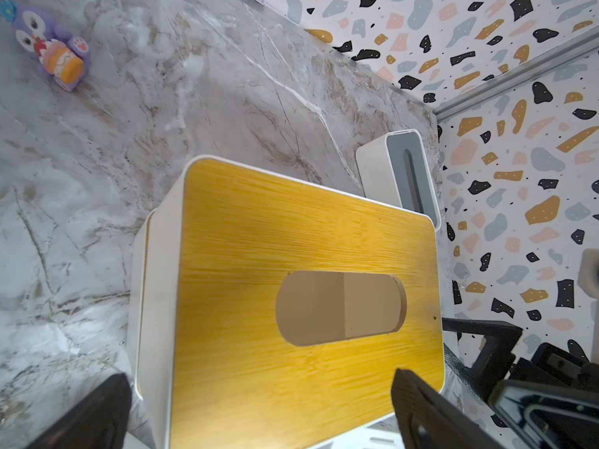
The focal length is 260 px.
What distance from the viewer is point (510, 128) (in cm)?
65.9

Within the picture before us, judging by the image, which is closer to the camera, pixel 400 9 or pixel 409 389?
pixel 409 389

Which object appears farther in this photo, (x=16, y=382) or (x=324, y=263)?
(x=16, y=382)

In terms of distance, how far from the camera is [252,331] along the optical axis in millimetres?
115

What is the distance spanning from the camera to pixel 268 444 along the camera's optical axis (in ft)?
0.367

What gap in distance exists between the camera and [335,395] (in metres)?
0.141

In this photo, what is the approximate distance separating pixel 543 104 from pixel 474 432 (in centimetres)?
76.0

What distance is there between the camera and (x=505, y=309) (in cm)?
64.9

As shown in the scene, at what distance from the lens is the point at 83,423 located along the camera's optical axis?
0.061 metres

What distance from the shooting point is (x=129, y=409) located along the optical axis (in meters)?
0.084

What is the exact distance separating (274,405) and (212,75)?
0.349m

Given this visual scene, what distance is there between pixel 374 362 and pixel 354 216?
8.4cm

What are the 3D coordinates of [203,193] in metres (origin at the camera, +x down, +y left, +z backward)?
(-0.012, 0.042, -0.110)

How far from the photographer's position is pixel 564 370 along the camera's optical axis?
0.220 m

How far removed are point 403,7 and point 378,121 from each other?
166 mm

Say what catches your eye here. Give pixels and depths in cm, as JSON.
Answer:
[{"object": "purple bunny toy", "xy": [53, 51], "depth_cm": 19.9}]

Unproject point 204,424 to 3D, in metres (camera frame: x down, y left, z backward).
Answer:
(0.073, 0.037, -0.096)

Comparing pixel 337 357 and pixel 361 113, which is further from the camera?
pixel 361 113
